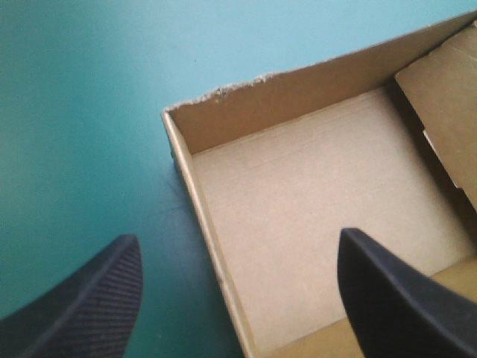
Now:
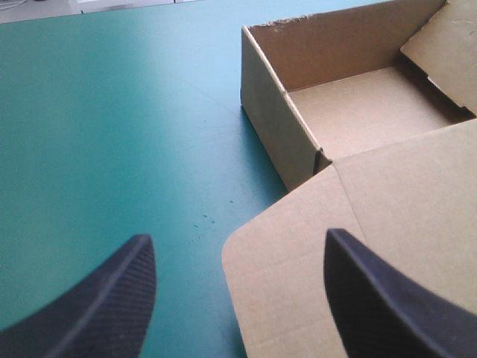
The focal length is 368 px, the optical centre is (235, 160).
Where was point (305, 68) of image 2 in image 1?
[263, 117]
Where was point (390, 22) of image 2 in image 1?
[386, 57]
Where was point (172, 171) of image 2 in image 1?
hidden
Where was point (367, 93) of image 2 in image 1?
[341, 141]
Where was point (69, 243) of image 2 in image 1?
out of view
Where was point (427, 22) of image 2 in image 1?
[438, 45]
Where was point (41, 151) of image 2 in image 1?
out of view
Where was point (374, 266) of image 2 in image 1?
on the gripper
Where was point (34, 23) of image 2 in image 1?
out of view
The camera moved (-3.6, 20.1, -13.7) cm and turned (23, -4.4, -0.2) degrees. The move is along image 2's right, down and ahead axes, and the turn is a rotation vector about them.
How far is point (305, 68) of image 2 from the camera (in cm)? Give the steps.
Same point in image 1: (263, 117)
Lens distortion: small
Without the rotation = (263, 117) rotated by (-23, 4.4, 0.2) degrees = (293, 268)
Parallax in y = 268 - 68 = 200 px
Pixels from centre = 268 - 160 = 108 px
Depth = (focal length × move down - pixels from centre × move ahead) / parallax = (368 × 20.1 - 108 × (-13.7)) / 200 = (7396.8 - (-1479.6)) / 200 = 8876.4 / 200 = 44.4 cm
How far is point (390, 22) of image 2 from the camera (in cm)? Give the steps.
Same point in image 1: (386, 57)
Lens distortion: small
Without the rotation = (386, 57) rotated by (-23, 4.4, 0.2) degrees = (415, 207)
Parallax in y = 207 - 22 = 185 px
Pixels from centre = 207 - 160 = 47 px
Depth = (focal length × move down - pixels from centre × move ahead) / parallax = (368 × 20.1 - 47 × (-13.7)) / 185 = (7396.8 - (-643.9)) / 185 = 8040.7 / 185 = 43.5 cm
